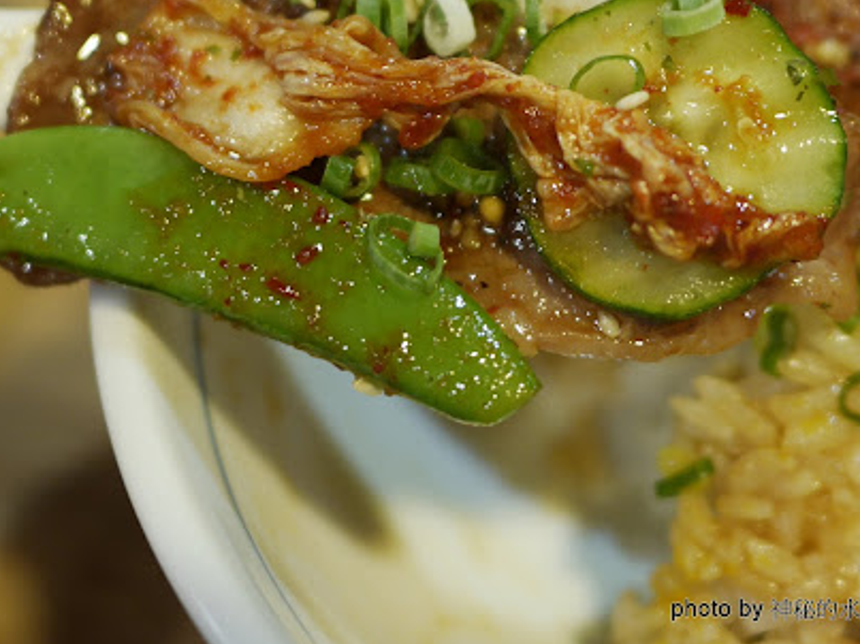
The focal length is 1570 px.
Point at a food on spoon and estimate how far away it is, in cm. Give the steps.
Location: (415, 133)
Edge pixels: (22, 90), (850, 227)
Span in the image = √((850 - 22)² + (227 - 90)²) = 839 px
Actual span ≈ 7.7 cm
Depth = focal length × actual span / span in the image = 1570 × 7.7 / 839 = 14.4 cm
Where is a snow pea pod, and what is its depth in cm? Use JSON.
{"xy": [212, 254], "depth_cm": 14.2}
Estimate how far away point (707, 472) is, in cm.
16.6
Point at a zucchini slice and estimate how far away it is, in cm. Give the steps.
Location: (713, 116)
Edge pixels: (619, 308), (747, 1)
Span in the image = √((747 - 619)² + (308 - 1)²) = 333 px
Actual span ≈ 2.9 cm
Depth = focal length × actual span / span in the image = 1570 × 2.9 / 333 = 13.7 cm
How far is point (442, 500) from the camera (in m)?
0.183
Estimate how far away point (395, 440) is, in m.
0.184
